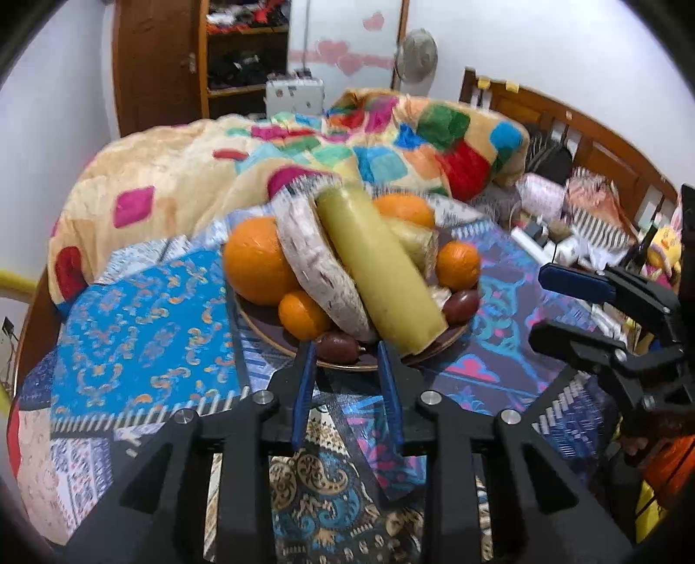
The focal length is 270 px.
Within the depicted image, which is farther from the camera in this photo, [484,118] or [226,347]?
[484,118]

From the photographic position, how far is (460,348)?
0.566ft

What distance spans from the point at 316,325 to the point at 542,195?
957 mm

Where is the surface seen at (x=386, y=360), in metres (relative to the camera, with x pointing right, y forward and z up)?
(0.015, 0.103, -0.032)

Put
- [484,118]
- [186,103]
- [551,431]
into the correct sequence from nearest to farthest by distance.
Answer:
[551,431], [484,118], [186,103]

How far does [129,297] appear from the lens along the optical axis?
0.186 metres

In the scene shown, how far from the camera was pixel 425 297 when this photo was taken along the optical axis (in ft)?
0.449

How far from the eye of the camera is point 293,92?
50.60 inches

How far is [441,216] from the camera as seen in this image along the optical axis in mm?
300

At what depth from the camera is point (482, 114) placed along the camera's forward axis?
53.2 centimetres

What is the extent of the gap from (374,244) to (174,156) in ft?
2.043

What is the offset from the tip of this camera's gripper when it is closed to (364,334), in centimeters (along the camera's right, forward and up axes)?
(0.9, 1.5, 0.5)

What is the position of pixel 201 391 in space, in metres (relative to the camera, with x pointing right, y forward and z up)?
(-0.093, 0.140, -0.071)

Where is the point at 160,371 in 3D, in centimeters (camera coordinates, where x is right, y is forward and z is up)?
(-13.1, 14.4, -6.4)

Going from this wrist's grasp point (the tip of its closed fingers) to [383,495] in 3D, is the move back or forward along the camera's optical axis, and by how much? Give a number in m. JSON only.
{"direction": "back", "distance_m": 0.028}

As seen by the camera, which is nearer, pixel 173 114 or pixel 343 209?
pixel 343 209

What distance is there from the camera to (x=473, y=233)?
285 millimetres

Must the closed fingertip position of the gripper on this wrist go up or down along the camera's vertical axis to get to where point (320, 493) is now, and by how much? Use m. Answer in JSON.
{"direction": "down", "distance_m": 0.074}

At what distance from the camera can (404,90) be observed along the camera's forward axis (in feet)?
5.302

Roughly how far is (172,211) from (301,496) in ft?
1.438

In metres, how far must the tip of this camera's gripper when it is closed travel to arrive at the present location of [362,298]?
0.028

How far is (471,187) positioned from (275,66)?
6.050ft

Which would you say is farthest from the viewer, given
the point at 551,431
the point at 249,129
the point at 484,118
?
the point at 249,129

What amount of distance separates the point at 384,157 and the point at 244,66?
1.758 metres

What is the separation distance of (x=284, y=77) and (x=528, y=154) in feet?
4.785

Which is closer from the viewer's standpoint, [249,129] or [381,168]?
[381,168]

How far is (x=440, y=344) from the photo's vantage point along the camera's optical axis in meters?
0.151
